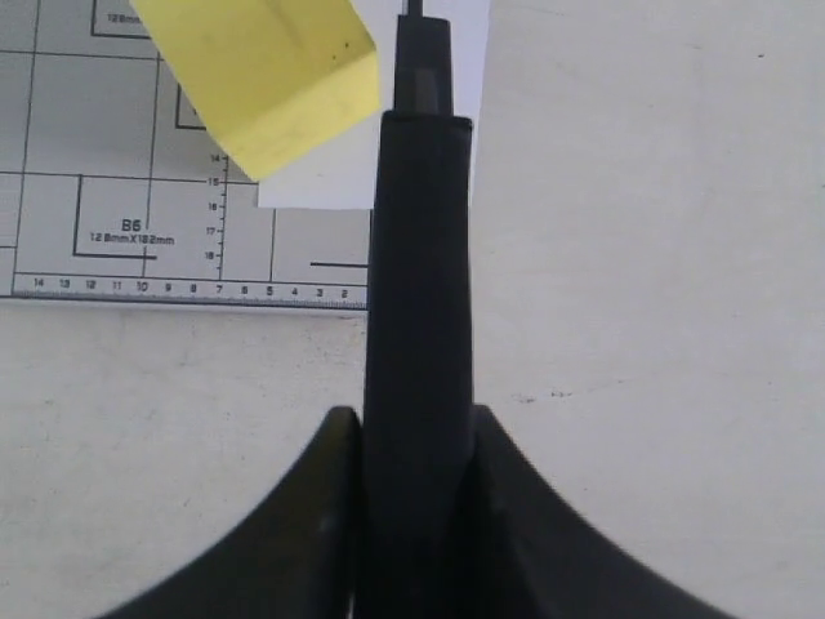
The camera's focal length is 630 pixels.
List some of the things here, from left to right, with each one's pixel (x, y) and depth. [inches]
- paper trimmer board: [114, 188]; 10.3 in
- yellow sticky note: [271, 81]; 8.1 in
- white paper: [340, 173]; 10.4 in

